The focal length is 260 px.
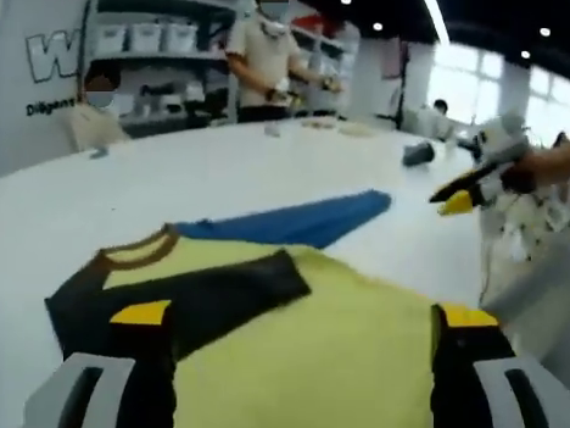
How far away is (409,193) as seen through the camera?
632 millimetres

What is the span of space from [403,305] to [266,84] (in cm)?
146.1

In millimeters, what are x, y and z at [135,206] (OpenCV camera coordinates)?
(-292, -9, 446)

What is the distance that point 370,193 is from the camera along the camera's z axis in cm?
59.7

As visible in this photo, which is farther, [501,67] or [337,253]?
[501,67]

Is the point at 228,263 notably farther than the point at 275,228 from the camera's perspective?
No

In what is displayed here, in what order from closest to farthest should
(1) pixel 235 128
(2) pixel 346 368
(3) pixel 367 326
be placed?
1. (2) pixel 346 368
2. (3) pixel 367 326
3. (1) pixel 235 128

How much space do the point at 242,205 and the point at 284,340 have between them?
0.997ft

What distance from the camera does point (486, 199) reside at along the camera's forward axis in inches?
10.63

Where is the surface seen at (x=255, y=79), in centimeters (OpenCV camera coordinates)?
(-19.0, -79.6, 139.7)

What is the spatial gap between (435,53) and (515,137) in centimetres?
555.7

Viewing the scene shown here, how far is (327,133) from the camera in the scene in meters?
1.322

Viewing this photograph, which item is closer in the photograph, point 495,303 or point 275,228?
point 495,303

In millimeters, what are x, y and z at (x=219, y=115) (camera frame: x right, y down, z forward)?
(-671, -982, 2424)

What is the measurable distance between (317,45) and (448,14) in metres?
2.683

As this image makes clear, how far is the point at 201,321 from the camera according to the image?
0.244 meters

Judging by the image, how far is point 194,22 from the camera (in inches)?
88.97

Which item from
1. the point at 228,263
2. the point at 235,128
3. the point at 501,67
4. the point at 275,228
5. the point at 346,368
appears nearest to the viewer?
the point at 346,368

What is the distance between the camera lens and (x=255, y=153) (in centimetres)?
84.8

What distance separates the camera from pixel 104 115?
3.954 feet

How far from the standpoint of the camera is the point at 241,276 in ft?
1.016

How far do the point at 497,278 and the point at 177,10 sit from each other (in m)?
3.046

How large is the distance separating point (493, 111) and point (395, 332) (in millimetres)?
5643
